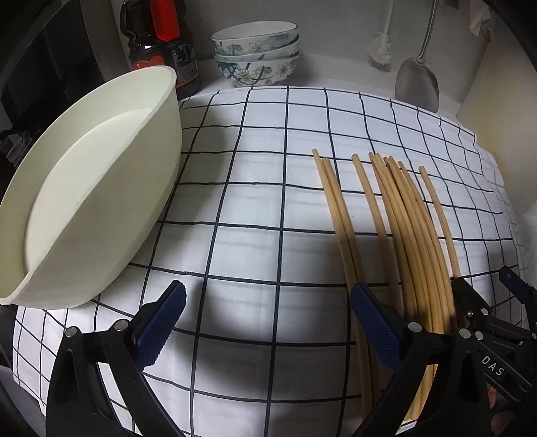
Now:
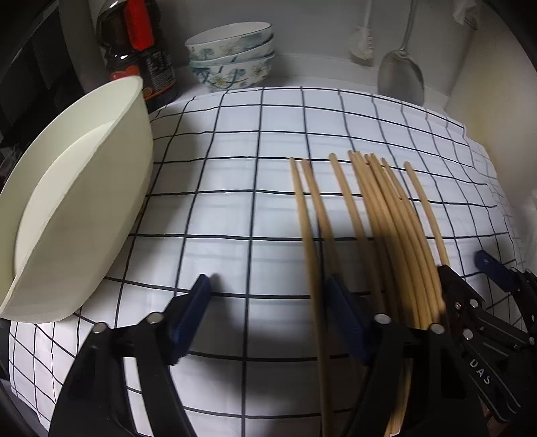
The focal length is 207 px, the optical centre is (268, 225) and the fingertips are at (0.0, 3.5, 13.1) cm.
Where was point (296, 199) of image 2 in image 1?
[322, 194]
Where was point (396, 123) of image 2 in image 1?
[412, 128]
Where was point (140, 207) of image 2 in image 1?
[169, 195]
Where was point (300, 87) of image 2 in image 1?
[323, 88]
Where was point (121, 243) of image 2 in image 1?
[148, 230]
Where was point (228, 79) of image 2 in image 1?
[254, 76]
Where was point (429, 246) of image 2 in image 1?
[441, 246]
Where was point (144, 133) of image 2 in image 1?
[176, 122]
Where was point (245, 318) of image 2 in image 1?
[275, 304]
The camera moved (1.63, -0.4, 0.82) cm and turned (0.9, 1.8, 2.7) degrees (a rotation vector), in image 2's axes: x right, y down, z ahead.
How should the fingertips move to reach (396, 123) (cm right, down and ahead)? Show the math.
In image 1: (412, 128)
Lens distortion: too large to triangulate
Depth by eye ≈ 20.3 cm
Right of the camera ≈ 16.4 cm
Down from the camera ≈ -13.0 cm
From the fingertips = (right, down, depth) − fingertips = (16.4, -13.0, 20.3) − (0.0, 3.5, 13.1) = (16.4, -16.5, 7.2) cm
Would closing now pinch that exact spot? no
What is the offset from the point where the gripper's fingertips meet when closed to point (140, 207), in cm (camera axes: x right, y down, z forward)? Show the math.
In image 1: (169, 195)
Lens distortion: too large to triangulate
Depth by eye ≈ 14.2 cm
Right of the camera ≈ -10.3 cm
Down from the camera ≈ -1.4 cm
From the fingertips = (right, down, depth) − fingertips = (-10.3, -1.4, 14.2) − (0.0, 3.5, 13.1) = (-10.3, -4.9, 1.1) cm
Would closing now pinch that exact spot? no
